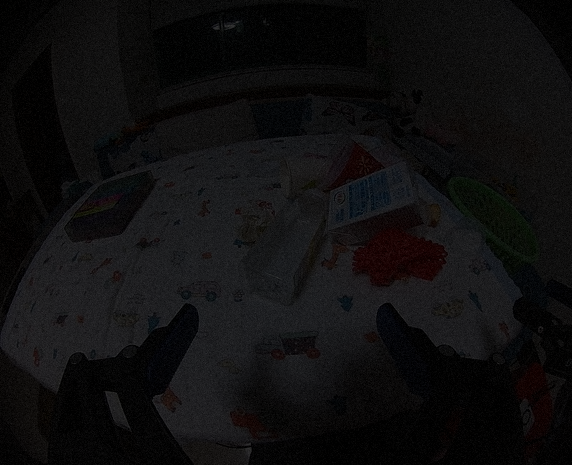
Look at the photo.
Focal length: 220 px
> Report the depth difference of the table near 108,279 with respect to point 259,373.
~8.3 centimeters
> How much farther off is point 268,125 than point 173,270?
~95.9 centimeters
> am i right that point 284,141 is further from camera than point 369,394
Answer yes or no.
yes
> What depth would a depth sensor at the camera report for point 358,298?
~21.2 centimeters
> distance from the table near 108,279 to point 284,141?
~56.0 centimeters
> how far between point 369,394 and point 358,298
~9.9 centimeters
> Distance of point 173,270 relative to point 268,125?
~122.5 centimeters
